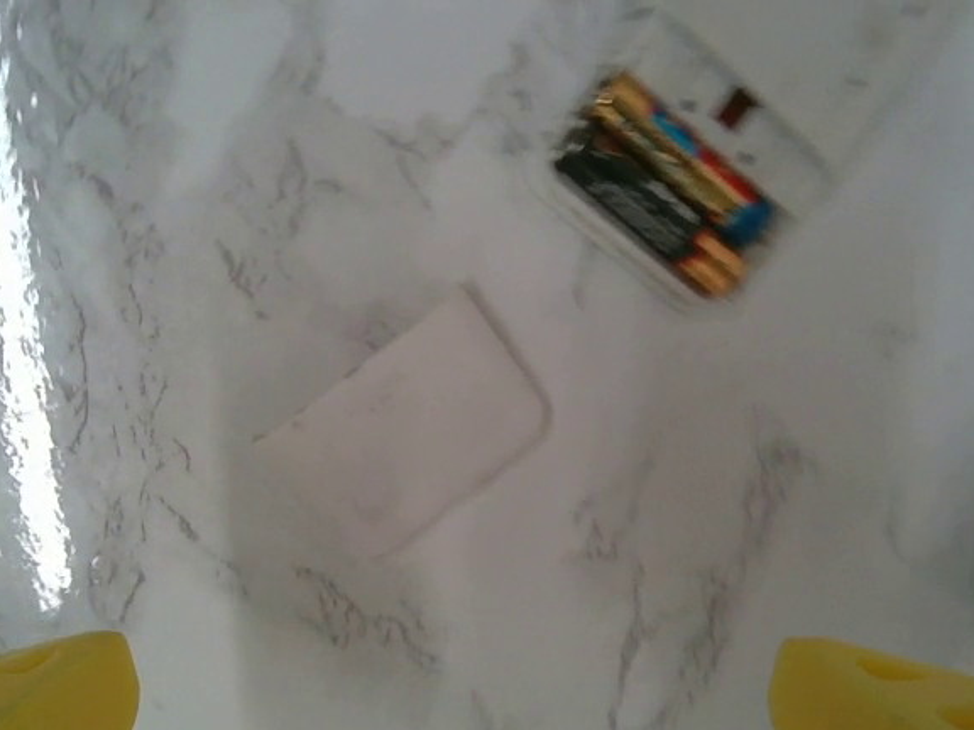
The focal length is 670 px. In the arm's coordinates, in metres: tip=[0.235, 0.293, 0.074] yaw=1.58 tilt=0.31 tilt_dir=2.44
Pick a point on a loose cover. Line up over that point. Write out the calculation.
Loose cover: at (399, 423)
Spot straight below the gripper: (401, 523)
Gap right in the picture: about 0.000 m
Gap up in the picture: about 0.023 m
Picture right, in the arm's axes = (cos(yaw), sin(yaw)) = (cos(1.58), sin(1.58)) = (-0.009, 1.000)
Picture up, in the arm's axes = (-sin(yaw), cos(yaw)) = (-1.000, -0.009)
Move = gap right * picture right + gap up * picture up = 0.000 * (-0.009, 1.000) + 0.023 * (-1.000, -0.009) = (-0.023, 0.000) m
Goal = tip + move = (0.235, 0.293) + (-0.023, 0.000) = (0.212, 0.293) m
Distance to move = sqrt((-0.023)^2 + 0.000^2) = 0.023 m
Lined up before moving (within 0.02 m)? 0.023 >= 0.02, so no
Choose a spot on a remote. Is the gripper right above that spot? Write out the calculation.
Remote: at (788, 76)
Spot straight below the gripper: (401, 523)
Gap right in the picture: about 0.078 m
Gap up in the picture: about 0.093 m
Picture right, in the arm's axes = (cos(yaw), sin(yaw)) = (cos(1.58), sin(1.58)) = (-0.009, 1.000)
Picture up, in the arm's axes = (-sin(yaw), cos(yaw)) = (-1.000, -0.009)
Move = gap right * picture right + gap up * picture up = 0.078 * (-0.009, 1.000) + 0.093 * (-1.000, -0.009) = (-0.094, 0.077) m
Goal = tip + move = (0.235, 0.293) + (-0.094, 0.077) = (0.141, 0.370) m
Distance to move = sqrt((-0.094)^2 + 0.077^2) = 0.122 m
Lined up (within 0.02 m)? 0.122 >= 0.02, so no
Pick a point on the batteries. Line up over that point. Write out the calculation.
Batteries: at (662, 178)
Spot straight below the gripper: (401, 523)
Gap right in the picture: about 0.051 m
Gap up in the picture: about 0.074 m
Picture right, in the arm's axes = (cos(yaw), sin(yaw)) = (cos(1.58), sin(1.58)) = (-0.009, 1.000)
Picture up, in the arm's axes = (-sin(yaw), cos(yaw)) = (-1.000, -0.009)
Move = gap right * picture right + gap up * picture up = 0.051 * (-0.009, 1.000) + 0.074 * (-1.000, -0.009) = (-0.074, 0.050) m
Goal = tip + move = (0.235, 0.293) + (-0.074, 0.050) = (0.161, 0.343) m
Distance to move = sqrt((-0.074)^2 + 0.050^2) = 0.089 m
Lined up before moving (within 0.02 m)? 0.089 >= 0.02, so no
